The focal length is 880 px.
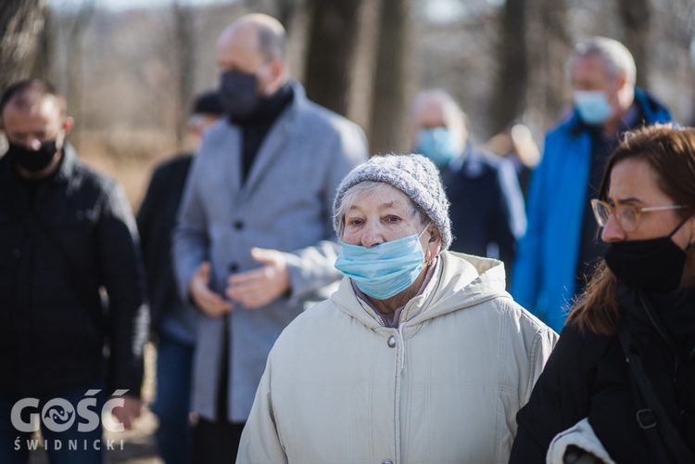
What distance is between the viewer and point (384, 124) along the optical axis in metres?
15.0

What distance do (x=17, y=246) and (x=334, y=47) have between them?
6.36 meters

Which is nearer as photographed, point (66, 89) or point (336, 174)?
point (336, 174)

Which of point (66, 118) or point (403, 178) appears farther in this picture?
point (66, 118)

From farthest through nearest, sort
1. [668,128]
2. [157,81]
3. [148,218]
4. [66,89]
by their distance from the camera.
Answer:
[157,81] → [66,89] → [148,218] → [668,128]

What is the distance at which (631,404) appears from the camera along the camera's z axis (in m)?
2.60

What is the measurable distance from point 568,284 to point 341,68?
5648mm

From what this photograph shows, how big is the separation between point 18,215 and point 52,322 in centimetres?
56

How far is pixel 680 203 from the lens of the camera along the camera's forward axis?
8.89 ft

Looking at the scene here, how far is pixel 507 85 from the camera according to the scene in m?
19.7

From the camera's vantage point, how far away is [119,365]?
455 centimetres

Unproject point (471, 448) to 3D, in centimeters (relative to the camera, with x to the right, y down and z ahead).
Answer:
(41, 72, 294)

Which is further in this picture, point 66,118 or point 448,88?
point 448,88

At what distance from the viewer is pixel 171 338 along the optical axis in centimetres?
563

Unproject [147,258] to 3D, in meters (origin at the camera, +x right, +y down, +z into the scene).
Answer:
(-1.36, 0.18, 6.01)

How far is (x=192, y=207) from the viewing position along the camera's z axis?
16.9 ft

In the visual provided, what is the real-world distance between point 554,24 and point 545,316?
19.9 metres

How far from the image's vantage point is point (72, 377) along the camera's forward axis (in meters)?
4.37

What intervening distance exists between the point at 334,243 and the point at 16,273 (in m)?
1.64

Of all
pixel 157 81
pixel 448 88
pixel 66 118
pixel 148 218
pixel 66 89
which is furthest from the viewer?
pixel 448 88

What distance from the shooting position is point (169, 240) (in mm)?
5863

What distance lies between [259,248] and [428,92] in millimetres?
3080

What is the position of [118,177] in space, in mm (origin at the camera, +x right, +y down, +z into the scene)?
(-5206, -1231, 20078)
